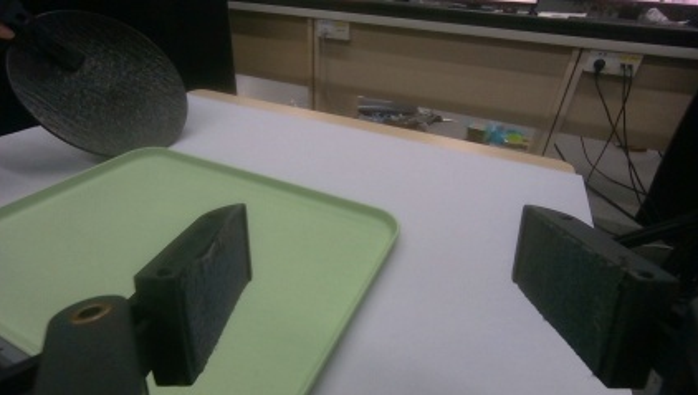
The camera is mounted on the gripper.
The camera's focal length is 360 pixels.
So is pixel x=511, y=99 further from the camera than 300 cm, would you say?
No.
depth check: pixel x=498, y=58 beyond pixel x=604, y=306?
Yes.
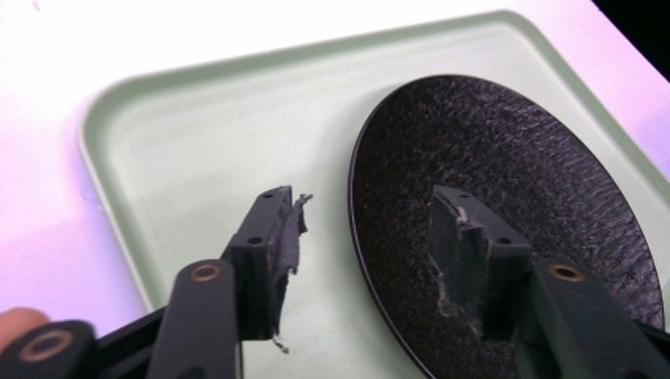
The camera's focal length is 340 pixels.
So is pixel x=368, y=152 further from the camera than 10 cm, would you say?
Yes.
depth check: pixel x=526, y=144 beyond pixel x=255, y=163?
Yes.
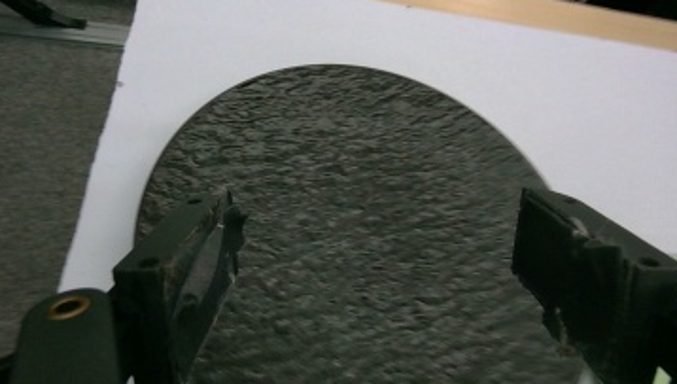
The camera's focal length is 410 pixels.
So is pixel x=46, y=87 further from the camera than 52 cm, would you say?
Yes.
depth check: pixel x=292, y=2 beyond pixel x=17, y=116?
No.
